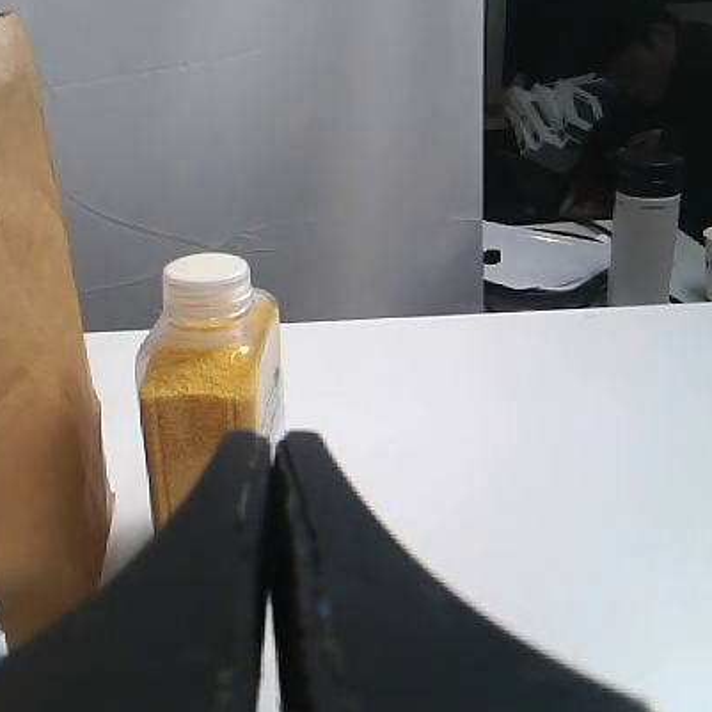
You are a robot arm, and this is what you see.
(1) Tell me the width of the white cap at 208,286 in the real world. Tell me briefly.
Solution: The width of the white cap at 208,286 is 3.9 cm.
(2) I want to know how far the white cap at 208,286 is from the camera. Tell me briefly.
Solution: The white cap at 208,286 appears at a camera distance of 37.9 cm.
